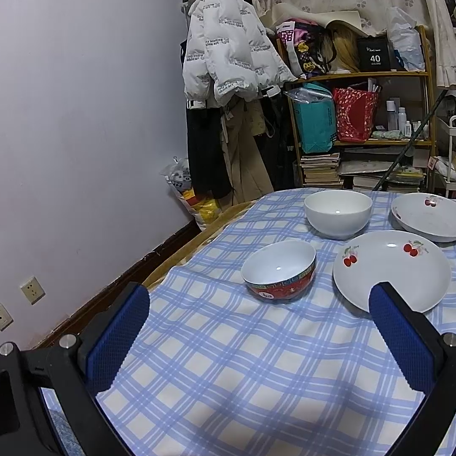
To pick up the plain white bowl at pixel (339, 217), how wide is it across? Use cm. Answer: About 12.2 centimeters.
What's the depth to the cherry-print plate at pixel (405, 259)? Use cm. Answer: Around 37.9 centimeters.
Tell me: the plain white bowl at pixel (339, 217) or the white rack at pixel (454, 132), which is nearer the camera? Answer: The plain white bowl is closer.
